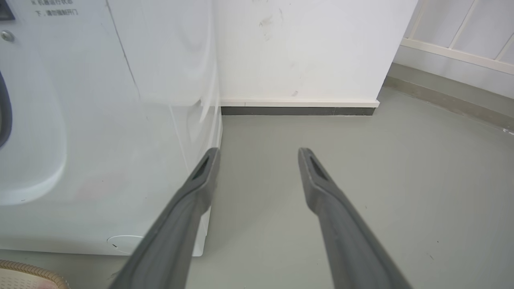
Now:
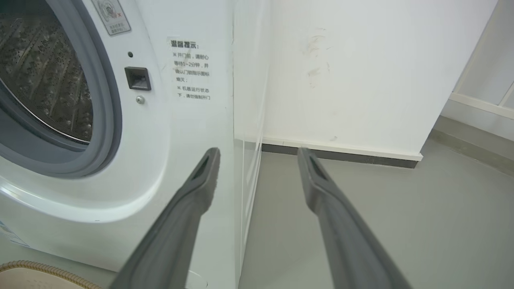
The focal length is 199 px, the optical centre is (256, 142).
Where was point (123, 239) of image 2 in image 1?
[60, 219]
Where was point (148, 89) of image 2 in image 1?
[10, 18]
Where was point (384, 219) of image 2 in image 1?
[345, 164]
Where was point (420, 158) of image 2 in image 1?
[377, 104]
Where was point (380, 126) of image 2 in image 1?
[338, 75]
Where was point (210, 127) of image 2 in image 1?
[93, 56]
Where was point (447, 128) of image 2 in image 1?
[402, 75]
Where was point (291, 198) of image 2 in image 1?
[256, 157]
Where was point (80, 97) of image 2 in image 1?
out of view
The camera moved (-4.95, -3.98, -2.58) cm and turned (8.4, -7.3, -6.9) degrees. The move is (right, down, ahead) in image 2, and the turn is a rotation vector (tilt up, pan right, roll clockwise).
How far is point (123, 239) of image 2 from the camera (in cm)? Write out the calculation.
In image 1: (60, 219)
Lens distortion: too large to triangulate
Depth by eye ~ 33.7 cm
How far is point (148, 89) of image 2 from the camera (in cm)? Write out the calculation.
In image 1: (10, 18)
Lens distortion: too large to triangulate
Depth by eye ~ 19.6 cm
